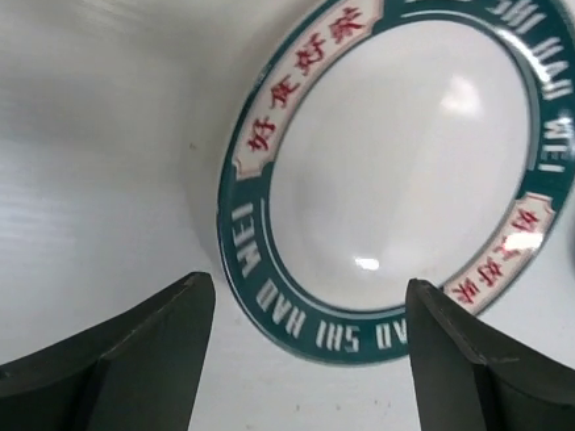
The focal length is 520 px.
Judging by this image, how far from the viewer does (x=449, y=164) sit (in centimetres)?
22.8

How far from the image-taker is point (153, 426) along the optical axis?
0.337 ft

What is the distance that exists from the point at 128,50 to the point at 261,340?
0.134 metres

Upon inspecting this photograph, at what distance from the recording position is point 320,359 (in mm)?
228

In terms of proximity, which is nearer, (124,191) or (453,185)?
(124,191)

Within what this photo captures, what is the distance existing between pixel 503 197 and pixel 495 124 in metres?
0.040

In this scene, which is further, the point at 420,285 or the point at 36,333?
the point at 36,333

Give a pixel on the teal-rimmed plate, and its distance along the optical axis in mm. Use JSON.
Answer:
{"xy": [412, 146], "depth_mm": 217}

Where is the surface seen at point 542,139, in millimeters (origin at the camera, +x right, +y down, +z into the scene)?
(121, -36, 236)

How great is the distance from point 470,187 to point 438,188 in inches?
0.74

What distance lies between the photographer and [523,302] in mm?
302

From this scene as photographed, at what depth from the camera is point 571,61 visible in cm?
21.4

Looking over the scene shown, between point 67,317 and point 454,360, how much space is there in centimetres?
15.2

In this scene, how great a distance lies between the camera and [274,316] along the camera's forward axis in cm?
21.0

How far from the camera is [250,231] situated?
0.192m

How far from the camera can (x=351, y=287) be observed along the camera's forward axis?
0.235 m

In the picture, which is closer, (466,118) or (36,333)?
(36,333)

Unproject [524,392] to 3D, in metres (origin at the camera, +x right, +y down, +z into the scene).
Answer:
(0.031, 0.023, 0.064)
